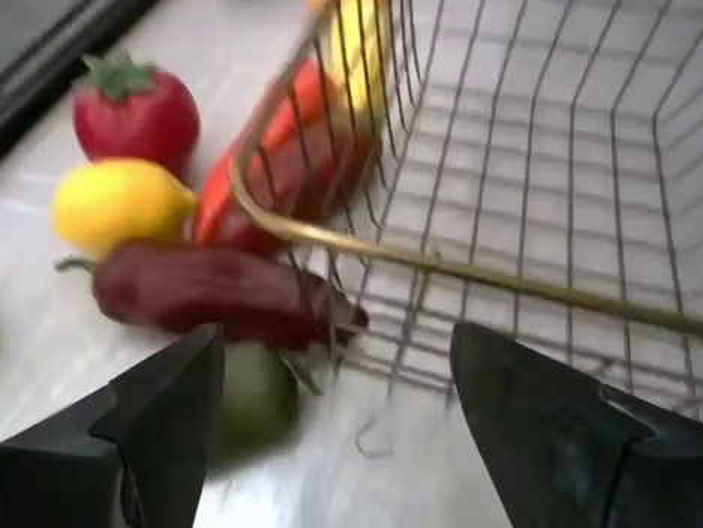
Should a stitched panorama frame go on the left or right edge to reveal more space on the side of the gripper opposite the lemon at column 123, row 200? -> right
To move the lemon off the picture by the shortest route, should it be slid left or right? -> left
Which direction, right or left, would a camera pan that heads away from the red pepper at column 173, row 288? -> right
